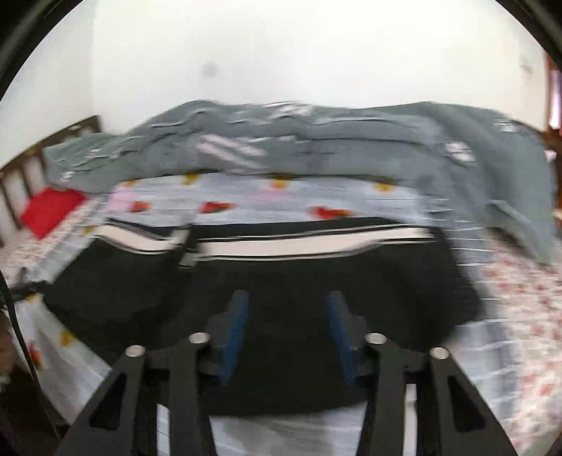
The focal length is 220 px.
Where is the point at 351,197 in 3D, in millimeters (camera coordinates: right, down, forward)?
(150, -66, 457)

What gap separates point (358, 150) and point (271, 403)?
0.455 m

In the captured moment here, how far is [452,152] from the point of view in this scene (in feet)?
1.278

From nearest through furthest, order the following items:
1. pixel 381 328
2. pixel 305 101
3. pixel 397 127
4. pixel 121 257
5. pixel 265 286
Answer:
1. pixel 381 328
2. pixel 265 286
3. pixel 121 257
4. pixel 397 127
5. pixel 305 101

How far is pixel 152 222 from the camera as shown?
1.413 ft

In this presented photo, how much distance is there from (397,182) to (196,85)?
782 millimetres

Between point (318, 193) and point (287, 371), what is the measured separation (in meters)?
0.379

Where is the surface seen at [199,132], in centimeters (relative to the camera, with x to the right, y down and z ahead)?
(-21.7, -25.7, 52.6)

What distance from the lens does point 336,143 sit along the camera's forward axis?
0.436 m

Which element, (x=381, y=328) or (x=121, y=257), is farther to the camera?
(x=121, y=257)

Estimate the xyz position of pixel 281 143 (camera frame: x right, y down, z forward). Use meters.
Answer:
(0.001, -0.187, 0.463)

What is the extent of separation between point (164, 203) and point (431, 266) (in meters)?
0.559

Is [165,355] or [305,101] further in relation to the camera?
[305,101]

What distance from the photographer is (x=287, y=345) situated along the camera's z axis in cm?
18.6

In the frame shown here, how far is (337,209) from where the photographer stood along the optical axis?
0.431 m

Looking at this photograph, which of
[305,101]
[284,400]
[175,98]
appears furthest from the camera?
[175,98]

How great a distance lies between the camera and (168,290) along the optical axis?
24.6cm

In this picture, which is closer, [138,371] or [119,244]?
[138,371]

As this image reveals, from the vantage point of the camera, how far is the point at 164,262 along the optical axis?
270mm

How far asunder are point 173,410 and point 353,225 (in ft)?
1.011

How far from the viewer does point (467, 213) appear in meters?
0.365

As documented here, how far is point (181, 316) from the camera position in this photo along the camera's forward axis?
21.5cm

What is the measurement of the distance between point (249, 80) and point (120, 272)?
2.330 ft
